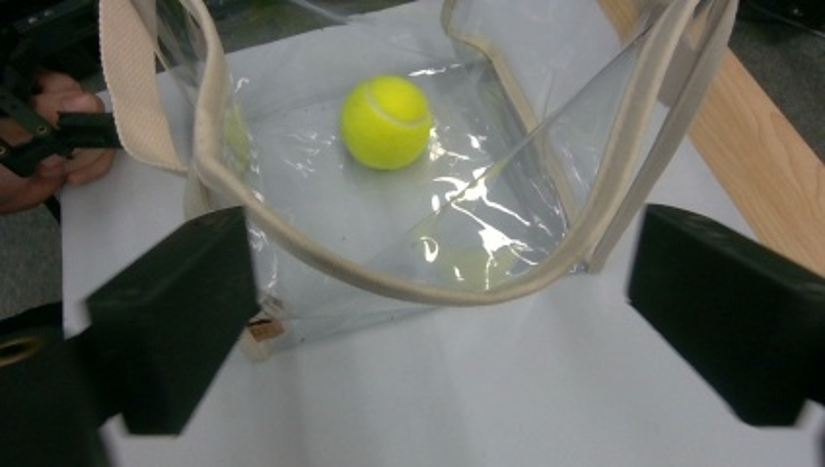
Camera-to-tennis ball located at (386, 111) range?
11.4 in

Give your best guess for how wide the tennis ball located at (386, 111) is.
2.5 in

